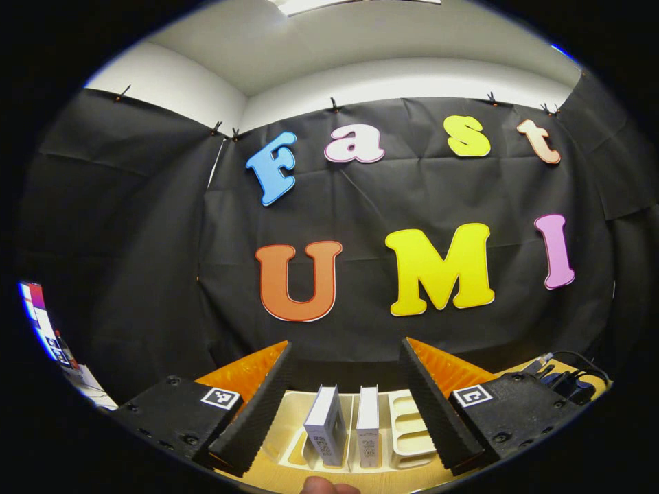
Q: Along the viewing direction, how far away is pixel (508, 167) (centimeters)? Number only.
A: 57.0
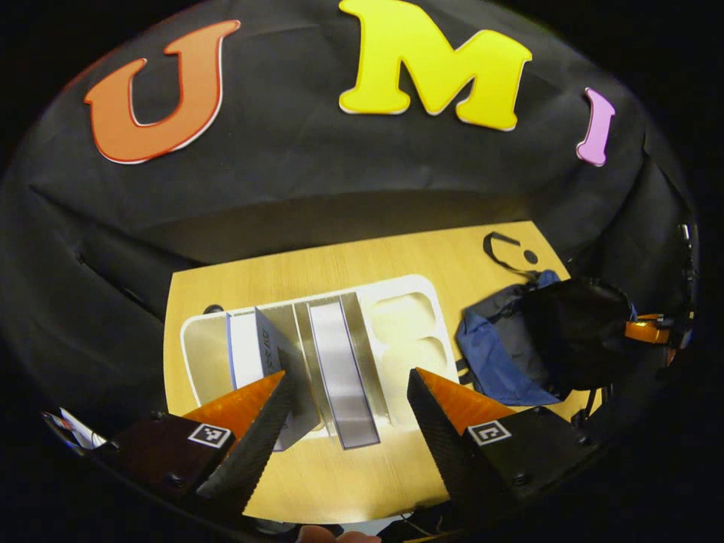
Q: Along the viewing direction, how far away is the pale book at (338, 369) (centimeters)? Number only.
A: 19.0
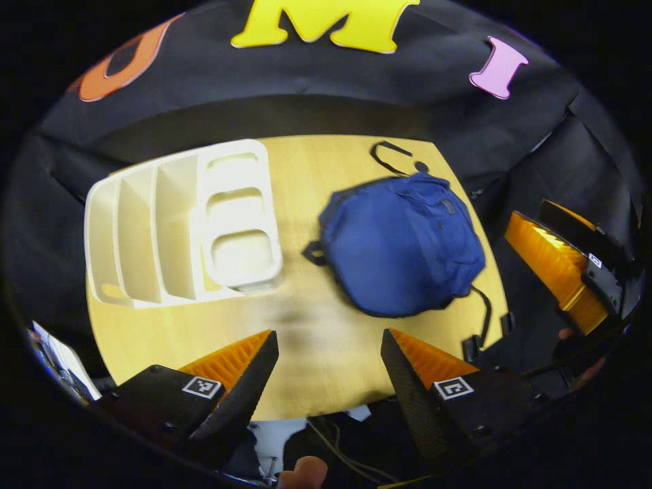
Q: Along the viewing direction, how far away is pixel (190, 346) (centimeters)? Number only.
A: 31.9
